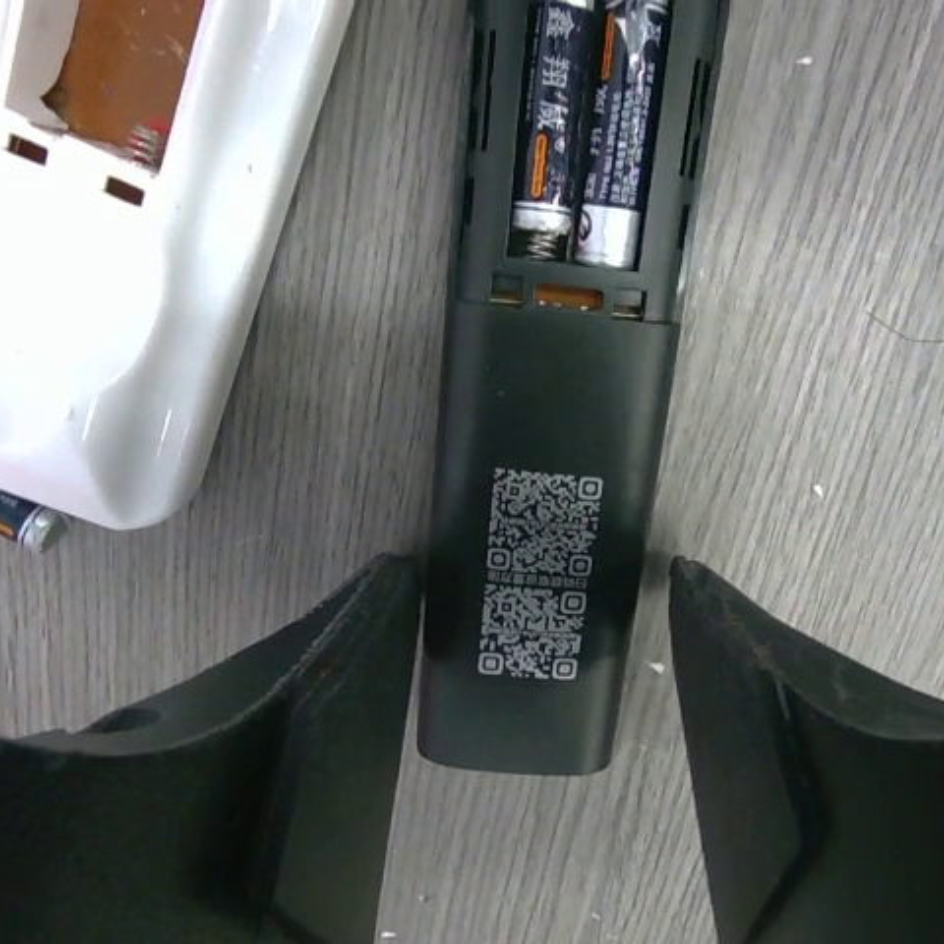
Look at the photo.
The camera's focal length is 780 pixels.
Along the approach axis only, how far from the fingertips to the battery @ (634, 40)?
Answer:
4.2 centimeters.
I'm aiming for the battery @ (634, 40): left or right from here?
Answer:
Right.
